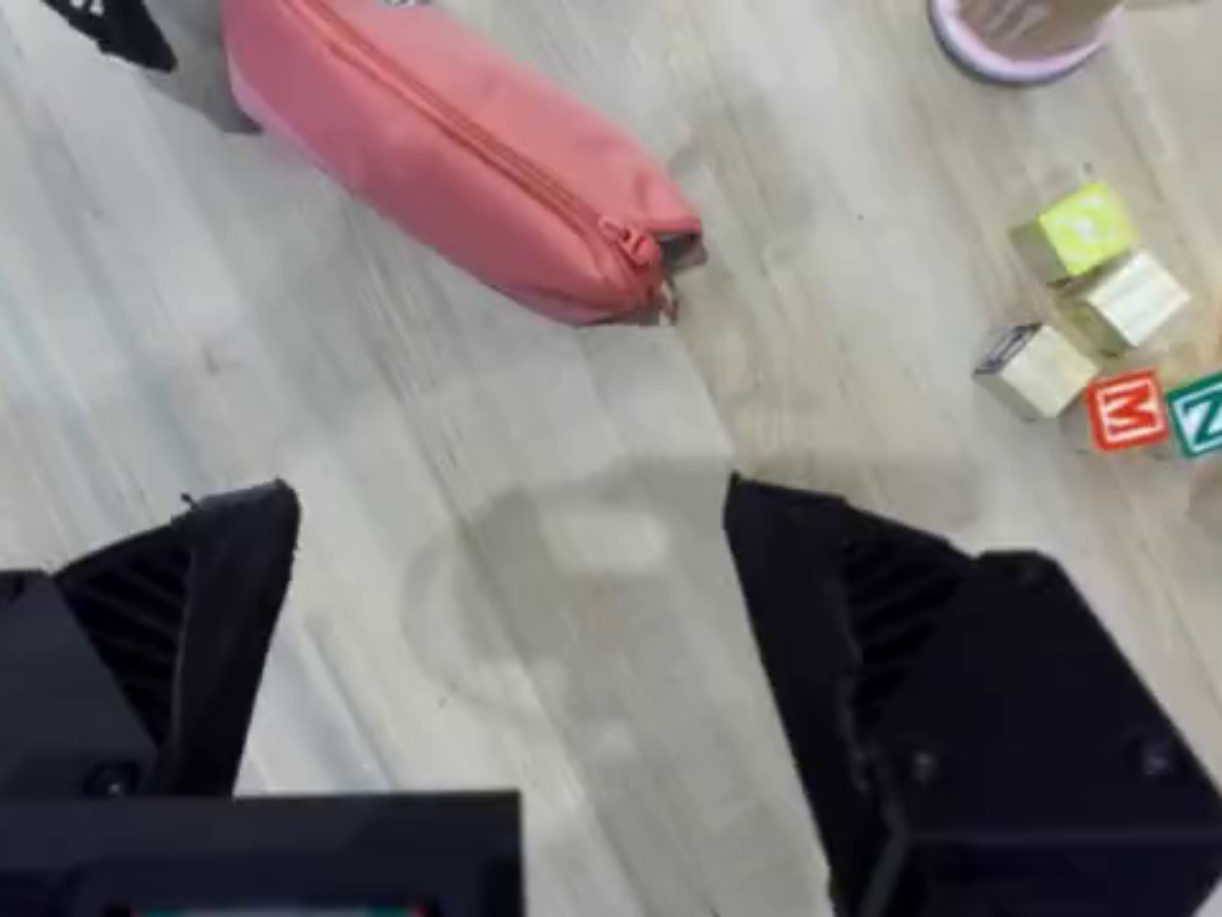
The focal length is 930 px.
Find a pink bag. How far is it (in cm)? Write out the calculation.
Location: (459, 143)
Endpoints: (400, 223), (507, 62)
Span in pixels = √((507 − 400)² + (223 − 62)²) = 193 px
Actual span ≈ 7.7 cm
Depth = focal length × actual span ÷ span in pixels = 930 × 7.7 ÷ 193 = 37.1 cm
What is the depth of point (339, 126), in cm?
37.1
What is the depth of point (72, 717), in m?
0.120
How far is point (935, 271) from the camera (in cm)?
42.4
